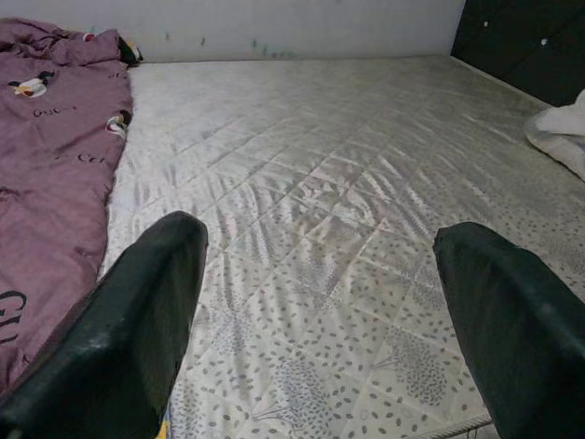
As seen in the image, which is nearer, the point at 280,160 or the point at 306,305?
the point at 306,305

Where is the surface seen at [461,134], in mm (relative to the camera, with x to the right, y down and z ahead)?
(457, -230, 1026)

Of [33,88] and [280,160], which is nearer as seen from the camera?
[280,160]

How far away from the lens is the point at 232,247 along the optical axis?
631 millimetres

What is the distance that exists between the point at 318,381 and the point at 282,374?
1.72 inches

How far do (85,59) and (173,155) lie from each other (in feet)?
1.893

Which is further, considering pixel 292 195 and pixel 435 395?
pixel 292 195

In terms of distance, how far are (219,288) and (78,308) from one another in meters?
0.515

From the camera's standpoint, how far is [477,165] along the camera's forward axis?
2.941 feet

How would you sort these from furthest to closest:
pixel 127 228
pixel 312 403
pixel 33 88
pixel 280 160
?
pixel 33 88 > pixel 280 160 > pixel 127 228 > pixel 312 403

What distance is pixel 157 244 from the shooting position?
77 millimetres

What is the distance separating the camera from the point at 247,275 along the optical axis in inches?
23.06

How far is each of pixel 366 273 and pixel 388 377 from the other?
0.173 meters

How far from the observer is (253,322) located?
1.709 ft

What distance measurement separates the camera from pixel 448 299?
0.333ft

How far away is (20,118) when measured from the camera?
87.4 cm

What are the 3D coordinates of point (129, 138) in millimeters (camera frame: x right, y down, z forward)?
(-385, -191, 890)

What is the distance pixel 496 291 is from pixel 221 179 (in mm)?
737

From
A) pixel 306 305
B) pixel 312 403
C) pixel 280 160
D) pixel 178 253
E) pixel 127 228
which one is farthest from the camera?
pixel 280 160

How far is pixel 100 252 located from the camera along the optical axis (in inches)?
23.30

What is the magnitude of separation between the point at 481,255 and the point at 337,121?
0.996 metres

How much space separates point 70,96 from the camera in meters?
0.971

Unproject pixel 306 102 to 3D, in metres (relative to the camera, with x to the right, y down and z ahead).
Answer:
(0.040, -0.345, 1.122)
